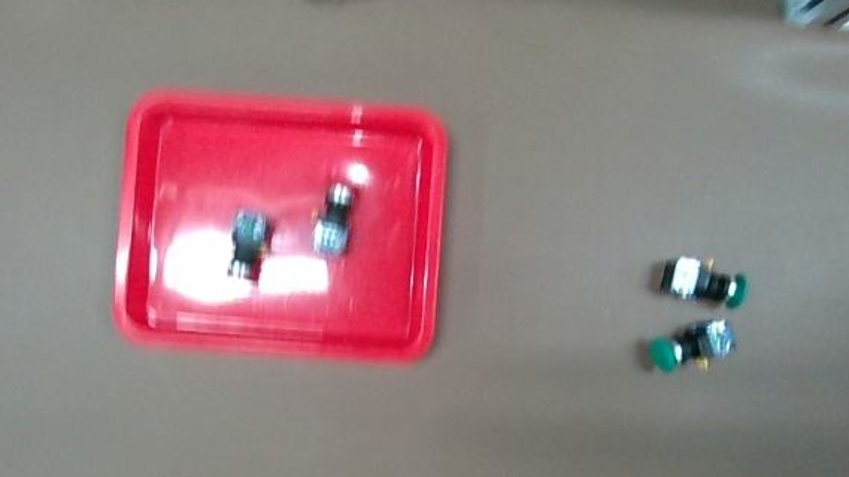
- Exceeds 25 inches in width: the red tray?
- no
- Could you estimate how far the red tray is from the camera?
- around 24.6 inches
